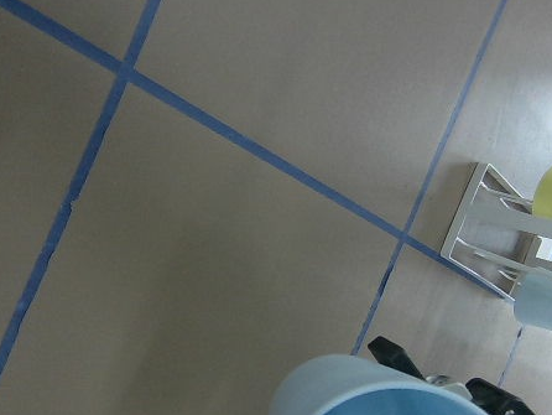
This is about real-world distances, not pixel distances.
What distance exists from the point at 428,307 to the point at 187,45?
1.565ft

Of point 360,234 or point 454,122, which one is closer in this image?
point 360,234

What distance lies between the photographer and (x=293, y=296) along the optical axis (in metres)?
0.585

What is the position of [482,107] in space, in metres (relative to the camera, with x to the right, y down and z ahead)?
(0.253, -0.123, 0.730)

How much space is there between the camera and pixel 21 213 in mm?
392

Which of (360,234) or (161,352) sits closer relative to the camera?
(161,352)

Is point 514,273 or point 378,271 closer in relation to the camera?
point 378,271

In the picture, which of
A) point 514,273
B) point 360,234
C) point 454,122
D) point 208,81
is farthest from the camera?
point 514,273

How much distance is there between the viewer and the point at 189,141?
0.470m

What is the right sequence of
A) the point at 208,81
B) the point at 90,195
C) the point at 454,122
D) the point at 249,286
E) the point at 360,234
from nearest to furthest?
1. the point at 90,195
2. the point at 208,81
3. the point at 249,286
4. the point at 360,234
5. the point at 454,122

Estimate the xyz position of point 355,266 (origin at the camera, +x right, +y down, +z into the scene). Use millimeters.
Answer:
(88, 66, 638)

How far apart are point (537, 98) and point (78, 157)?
65.2 centimetres

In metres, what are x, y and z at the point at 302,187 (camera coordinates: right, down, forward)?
(0.026, -0.019, 0.562)

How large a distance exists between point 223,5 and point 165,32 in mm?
58

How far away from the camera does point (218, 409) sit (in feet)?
1.801

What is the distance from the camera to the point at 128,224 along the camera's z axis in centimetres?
44.7

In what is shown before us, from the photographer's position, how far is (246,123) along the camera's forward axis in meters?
0.503

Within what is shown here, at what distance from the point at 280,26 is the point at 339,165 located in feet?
0.500

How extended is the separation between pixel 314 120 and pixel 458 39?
0.230 metres

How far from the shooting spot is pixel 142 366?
48.1 centimetres

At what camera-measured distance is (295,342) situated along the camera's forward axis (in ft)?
1.970

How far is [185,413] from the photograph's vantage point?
0.522m

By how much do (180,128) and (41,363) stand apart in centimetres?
21.1
